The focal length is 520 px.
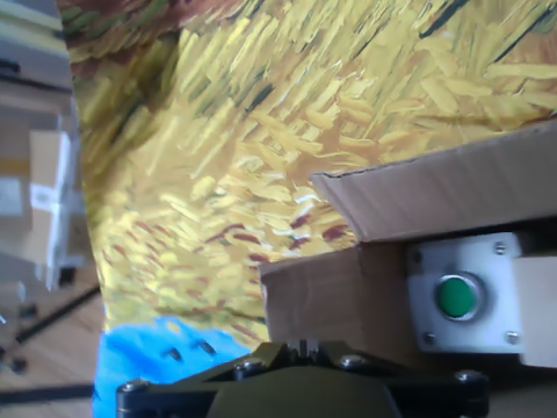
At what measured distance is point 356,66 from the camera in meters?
0.44

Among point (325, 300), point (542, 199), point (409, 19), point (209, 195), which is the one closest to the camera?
point (542, 199)

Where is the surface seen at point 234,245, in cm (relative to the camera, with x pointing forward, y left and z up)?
(52.3, 4.3, -3.6)

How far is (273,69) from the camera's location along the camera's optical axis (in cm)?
49.8

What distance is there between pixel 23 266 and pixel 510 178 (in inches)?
70.93

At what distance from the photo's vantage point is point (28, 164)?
62.45 inches

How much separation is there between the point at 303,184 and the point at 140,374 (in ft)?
0.97

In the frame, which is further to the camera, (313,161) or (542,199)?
(313,161)

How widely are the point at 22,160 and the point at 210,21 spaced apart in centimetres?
122.5

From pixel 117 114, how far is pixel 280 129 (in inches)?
8.21

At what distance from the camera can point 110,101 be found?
1.879 feet

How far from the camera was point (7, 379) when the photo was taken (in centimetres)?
240.4

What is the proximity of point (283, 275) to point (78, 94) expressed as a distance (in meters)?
0.37

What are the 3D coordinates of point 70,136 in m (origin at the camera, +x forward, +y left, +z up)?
(1.543, 0.593, 0.207)

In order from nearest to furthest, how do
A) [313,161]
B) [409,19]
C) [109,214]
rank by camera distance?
1. [409,19]
2. [313,161]
3. [109,214]

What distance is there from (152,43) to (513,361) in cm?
46.2

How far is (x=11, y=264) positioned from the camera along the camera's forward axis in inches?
67.07

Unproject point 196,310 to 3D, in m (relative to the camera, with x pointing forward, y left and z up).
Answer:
(0.548, 0.084, -0.105)

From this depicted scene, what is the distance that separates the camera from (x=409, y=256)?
0.33 metres

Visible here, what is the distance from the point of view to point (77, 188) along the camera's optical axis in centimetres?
155.9

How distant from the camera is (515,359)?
35.0 centimetres

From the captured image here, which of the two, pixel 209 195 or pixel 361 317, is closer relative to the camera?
pixel 361 317

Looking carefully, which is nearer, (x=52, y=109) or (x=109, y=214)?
(x=109, y=214)
